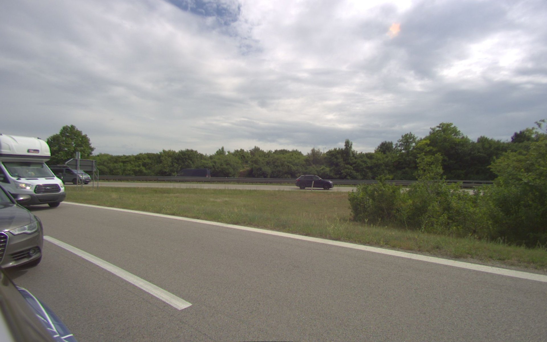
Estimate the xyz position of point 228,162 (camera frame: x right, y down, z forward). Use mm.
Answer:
(-8894, -1638, 61724)

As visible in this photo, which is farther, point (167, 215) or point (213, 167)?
point (213, 167)

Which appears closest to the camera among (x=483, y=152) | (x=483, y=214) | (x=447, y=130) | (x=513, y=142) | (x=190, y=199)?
(x=483, y=214)

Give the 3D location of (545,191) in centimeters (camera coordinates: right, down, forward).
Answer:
(907, 69, 935)

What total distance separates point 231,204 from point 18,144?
1074cm

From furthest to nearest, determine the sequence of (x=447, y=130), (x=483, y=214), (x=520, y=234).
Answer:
(x=447, y=130)
(x=483, y=214)
(x=520, y=234)

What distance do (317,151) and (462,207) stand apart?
52.5 m

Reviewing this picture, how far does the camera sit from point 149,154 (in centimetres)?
6928

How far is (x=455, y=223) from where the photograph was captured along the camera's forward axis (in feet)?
42.7

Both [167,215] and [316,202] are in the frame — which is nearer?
[167,215]

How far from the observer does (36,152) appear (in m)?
13.0

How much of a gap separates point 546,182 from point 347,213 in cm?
957

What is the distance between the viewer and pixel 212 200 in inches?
759

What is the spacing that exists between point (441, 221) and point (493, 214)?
6.84 ft

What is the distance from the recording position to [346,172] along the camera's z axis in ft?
186

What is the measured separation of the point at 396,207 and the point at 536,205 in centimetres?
472

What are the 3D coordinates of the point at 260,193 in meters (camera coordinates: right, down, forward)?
(-0.81, 2.10, 25.73)

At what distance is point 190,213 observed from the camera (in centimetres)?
1125

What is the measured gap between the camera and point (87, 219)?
956cm

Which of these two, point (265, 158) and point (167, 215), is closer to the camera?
point (167, 215)

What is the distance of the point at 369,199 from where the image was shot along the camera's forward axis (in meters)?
15.1

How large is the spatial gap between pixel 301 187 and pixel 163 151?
45.4 metres

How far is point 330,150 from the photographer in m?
63.2
